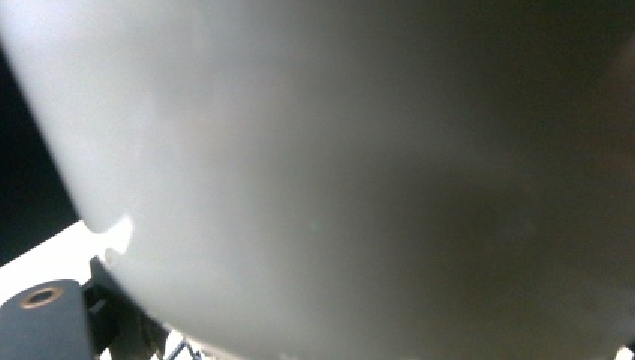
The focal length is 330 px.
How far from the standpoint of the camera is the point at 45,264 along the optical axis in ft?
1.279

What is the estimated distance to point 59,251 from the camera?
1.344 feet

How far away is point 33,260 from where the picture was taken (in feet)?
1.302
